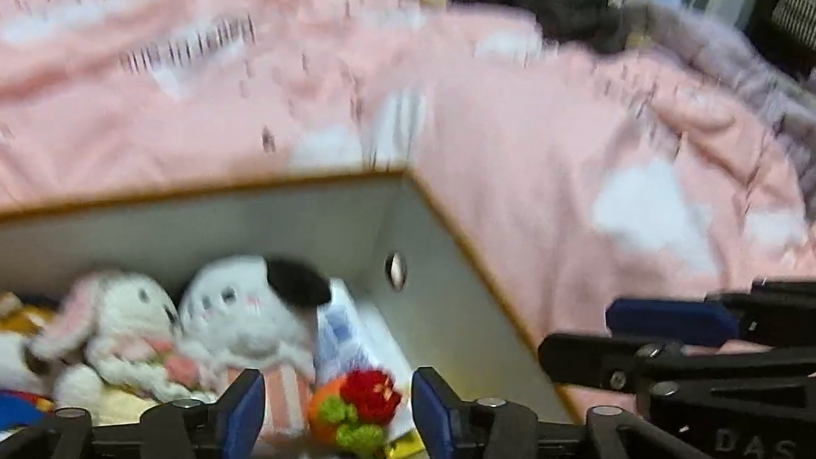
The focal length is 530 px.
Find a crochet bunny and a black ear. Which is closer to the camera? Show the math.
Crochet bunny: at (123, 317), depth ~ 24.1 cm
Black ear: at (297, 284), depth ~ 27.2 cm
Depths: 24.1 < 27.2
Closer to the camera: crochet bunny
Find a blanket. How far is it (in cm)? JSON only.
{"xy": [20, 79], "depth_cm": 44.4}
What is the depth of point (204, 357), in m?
0.245
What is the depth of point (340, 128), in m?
0.415
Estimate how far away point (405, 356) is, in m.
0.317
